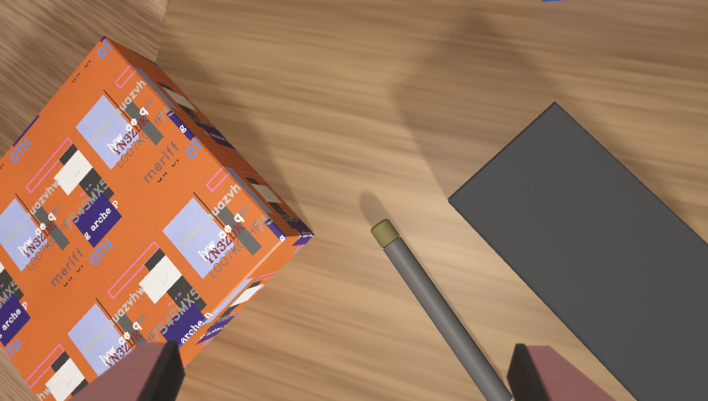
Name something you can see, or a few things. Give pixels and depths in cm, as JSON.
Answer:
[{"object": "box", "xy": [598, 254], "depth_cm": 14.9}, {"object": "pen", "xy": [440, 312], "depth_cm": 17.9}]

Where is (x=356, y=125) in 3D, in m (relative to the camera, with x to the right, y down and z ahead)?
(0.001, -0.034, 0.201)

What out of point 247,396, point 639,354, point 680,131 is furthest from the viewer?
point 247,396

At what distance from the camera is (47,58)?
24.3 cm

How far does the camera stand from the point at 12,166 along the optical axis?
197 mm

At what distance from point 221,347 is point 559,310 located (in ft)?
0.487

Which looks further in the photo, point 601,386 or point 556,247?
point 601,386

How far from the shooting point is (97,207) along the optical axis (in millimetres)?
186

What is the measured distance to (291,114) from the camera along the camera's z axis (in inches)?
8.18

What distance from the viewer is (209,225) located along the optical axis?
0.175 m

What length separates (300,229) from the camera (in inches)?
7.47

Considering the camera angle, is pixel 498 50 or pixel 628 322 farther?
pixel 498 50

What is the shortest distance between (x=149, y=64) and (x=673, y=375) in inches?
9.61

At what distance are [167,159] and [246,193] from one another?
0.038 meters

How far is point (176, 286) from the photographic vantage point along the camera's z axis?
0.579ft

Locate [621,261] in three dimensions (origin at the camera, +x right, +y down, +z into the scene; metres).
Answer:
(0.089, 0.020, 0.147)

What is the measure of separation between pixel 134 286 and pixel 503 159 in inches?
6.00

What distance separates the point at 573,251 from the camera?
0.150m
